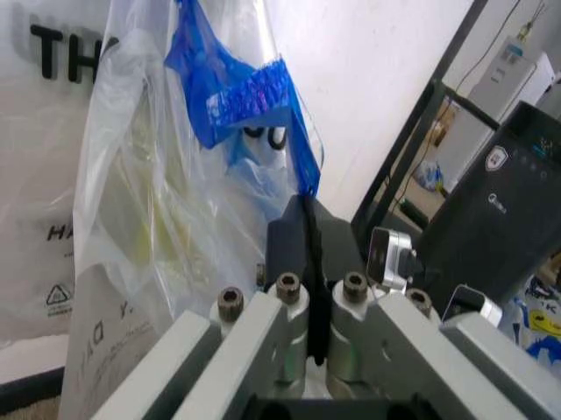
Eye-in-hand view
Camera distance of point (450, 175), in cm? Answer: 225.1 cm, roughly.
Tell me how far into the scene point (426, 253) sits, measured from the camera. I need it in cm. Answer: The camera is 75.2 cm from point (426, 253).
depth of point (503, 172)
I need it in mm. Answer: 615 mm or so.
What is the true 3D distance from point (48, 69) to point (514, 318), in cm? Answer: Close to 85.0 cm.
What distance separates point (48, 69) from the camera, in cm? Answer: Its depth is about 21.4 cm.
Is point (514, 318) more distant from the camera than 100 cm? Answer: Nope.
